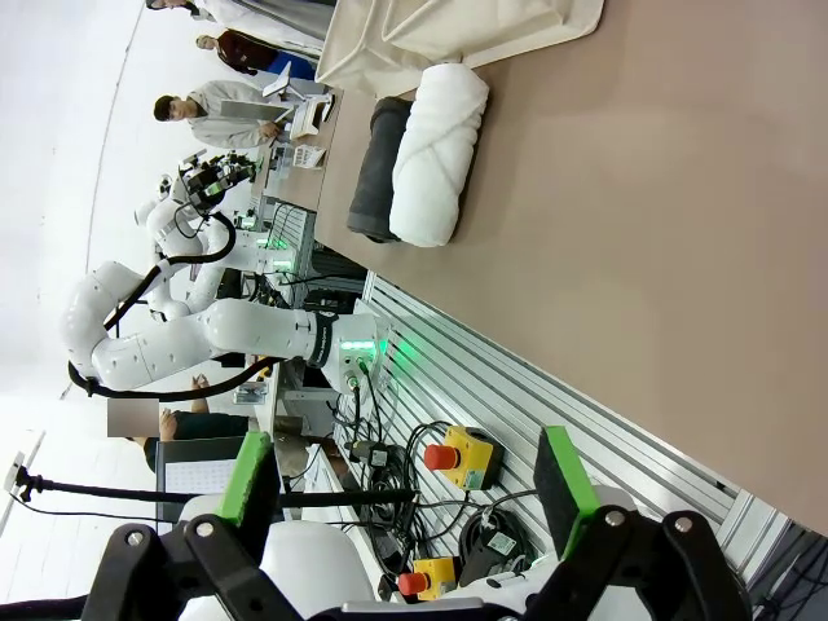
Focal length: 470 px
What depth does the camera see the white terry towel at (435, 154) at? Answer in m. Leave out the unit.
0.506
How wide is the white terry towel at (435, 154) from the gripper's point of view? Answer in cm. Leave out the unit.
8.3
